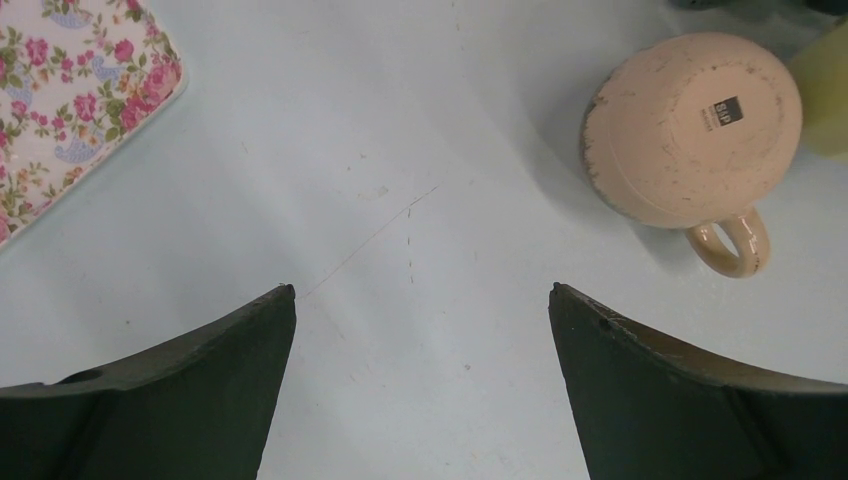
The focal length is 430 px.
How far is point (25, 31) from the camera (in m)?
0.31
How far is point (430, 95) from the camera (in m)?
0.29
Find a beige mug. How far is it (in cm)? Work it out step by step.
Position in the image: (693, 119)
Endpoints: (666, 227), (717, 33)
Apparent size = sqrt((717 - 666)^2 + (227 - 33)^2) = 201 px
True size: about 9.5 cm
Distance = focal length * true size / apparent size = 430 * 9.5 / 201 = 20.3 cm
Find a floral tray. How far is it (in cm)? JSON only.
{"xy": [89, 59], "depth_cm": 31.0}
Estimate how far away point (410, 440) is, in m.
0.31
